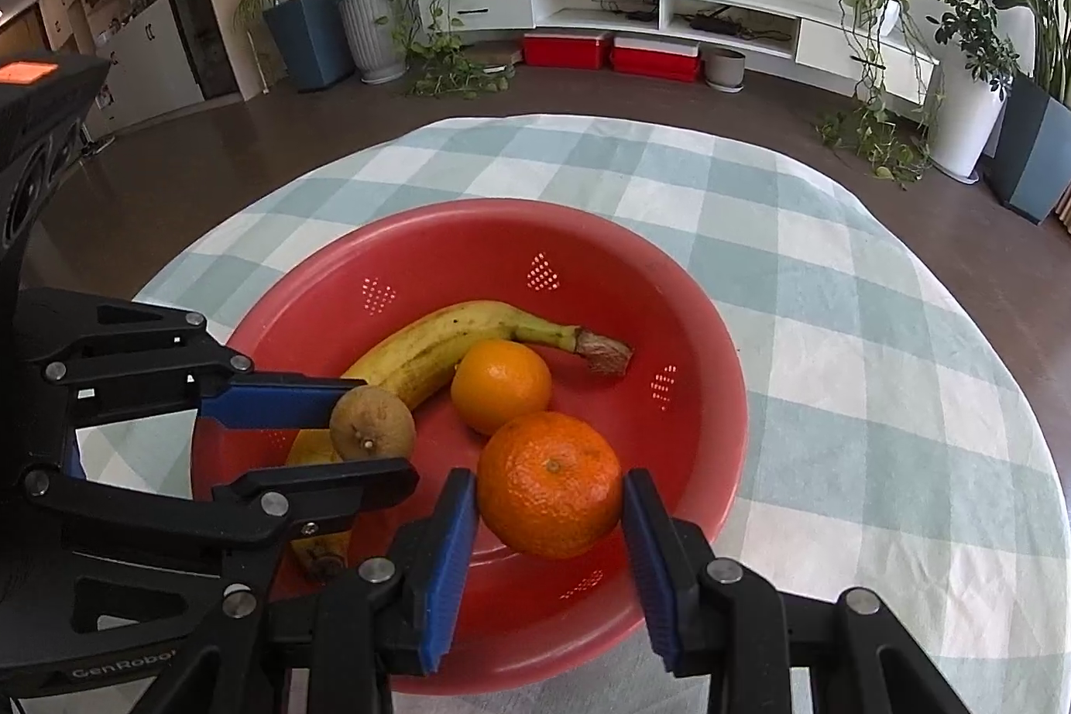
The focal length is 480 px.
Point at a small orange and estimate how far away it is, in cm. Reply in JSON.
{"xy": [547, 472], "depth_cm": 11.2}
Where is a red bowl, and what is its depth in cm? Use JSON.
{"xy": [702, 441], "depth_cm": 13.4}
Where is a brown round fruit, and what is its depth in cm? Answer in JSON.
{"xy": [372, 423], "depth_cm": 13.4}
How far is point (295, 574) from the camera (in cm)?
12.4
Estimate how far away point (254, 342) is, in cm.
16.9
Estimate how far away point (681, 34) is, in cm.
138.4
